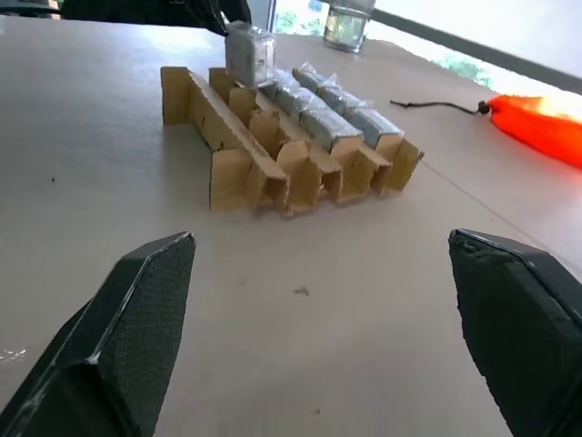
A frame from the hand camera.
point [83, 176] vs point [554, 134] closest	point [83, 176]
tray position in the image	[238, 167]
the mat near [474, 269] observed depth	not in this picture
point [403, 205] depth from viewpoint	12 inches
